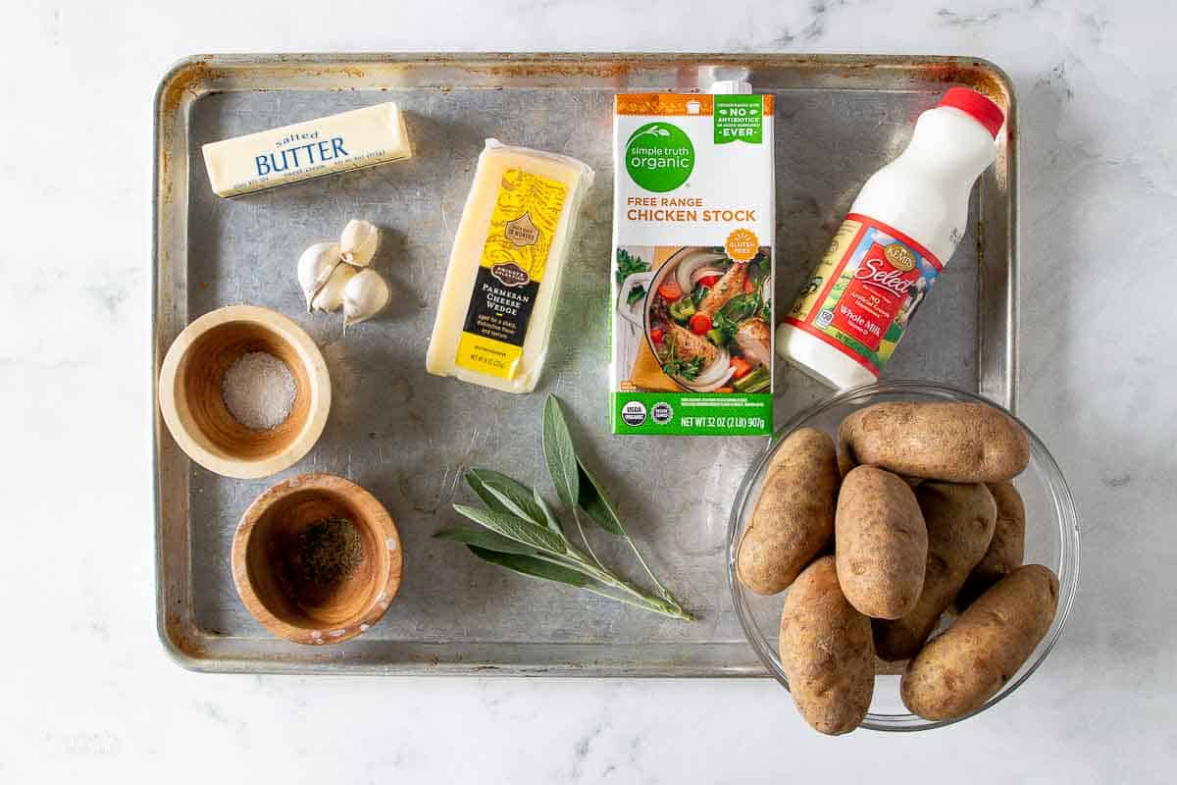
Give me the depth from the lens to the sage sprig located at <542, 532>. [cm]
67.4 cm
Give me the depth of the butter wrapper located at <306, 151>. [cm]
68.0 cm
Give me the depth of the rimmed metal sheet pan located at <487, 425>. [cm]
69.9 cm
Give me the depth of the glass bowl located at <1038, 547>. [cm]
66.6 cm
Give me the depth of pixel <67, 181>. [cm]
71.6 cm
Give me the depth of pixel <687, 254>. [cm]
65.3 cm
